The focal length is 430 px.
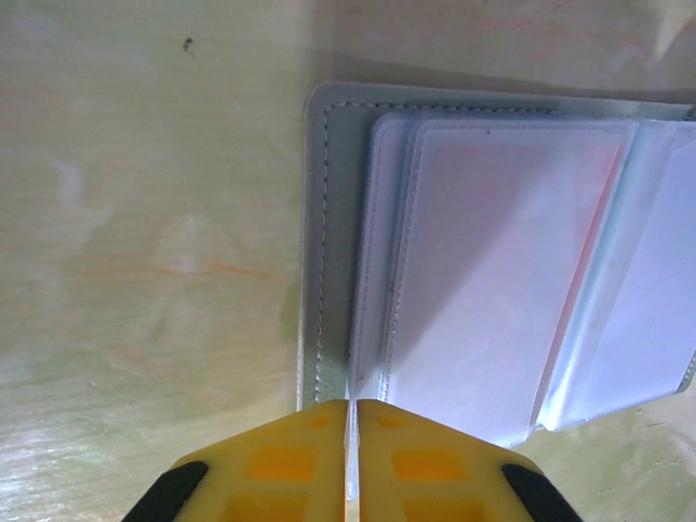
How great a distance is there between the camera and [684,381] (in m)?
0.167

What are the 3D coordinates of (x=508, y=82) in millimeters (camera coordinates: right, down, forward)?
(34, -37, 89)

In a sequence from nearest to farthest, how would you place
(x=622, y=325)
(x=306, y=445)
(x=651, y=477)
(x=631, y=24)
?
1. (x=306, y=445)
2. (x=631, y=24)
3. (x=622, y=325)
4. (x=651, y=477)

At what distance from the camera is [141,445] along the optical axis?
0.301 ft

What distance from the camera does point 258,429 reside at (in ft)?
0.249

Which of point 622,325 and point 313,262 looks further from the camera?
point 622,325

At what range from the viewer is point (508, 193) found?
91 millimetres

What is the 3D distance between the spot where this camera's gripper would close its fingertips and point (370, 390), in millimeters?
8

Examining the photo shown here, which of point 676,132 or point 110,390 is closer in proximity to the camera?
point 110,390

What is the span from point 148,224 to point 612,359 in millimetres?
142

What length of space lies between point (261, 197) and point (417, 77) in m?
0.037

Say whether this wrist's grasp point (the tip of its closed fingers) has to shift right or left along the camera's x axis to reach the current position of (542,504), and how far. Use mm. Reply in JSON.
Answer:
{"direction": "right", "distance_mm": 24}

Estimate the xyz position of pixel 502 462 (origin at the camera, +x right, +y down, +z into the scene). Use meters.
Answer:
(0.024, 0.031, 0.065)

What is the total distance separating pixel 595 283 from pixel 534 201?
0.039 metres

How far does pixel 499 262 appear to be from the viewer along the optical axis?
0.098 m

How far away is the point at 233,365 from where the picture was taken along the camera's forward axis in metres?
0.092

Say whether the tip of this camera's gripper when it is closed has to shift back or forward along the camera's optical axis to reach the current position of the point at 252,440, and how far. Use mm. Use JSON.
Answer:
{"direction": "back", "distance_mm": 23}

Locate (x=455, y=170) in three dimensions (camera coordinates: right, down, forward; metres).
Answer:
(0.021, -0.018, 0.084)

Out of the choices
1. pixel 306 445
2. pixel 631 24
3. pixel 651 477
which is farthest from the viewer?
pixel 651 477

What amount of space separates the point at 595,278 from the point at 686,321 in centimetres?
6.1

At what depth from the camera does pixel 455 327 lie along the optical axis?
0.333 feet

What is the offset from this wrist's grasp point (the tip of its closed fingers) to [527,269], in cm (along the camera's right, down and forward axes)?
(4.2, -2.8, 0.7)

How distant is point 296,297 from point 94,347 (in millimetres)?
39

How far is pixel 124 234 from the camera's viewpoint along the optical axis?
7.3cm

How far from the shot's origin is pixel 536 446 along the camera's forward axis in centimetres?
15.4

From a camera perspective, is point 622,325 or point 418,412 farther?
point 622,325

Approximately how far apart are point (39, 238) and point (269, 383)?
2.11 inches
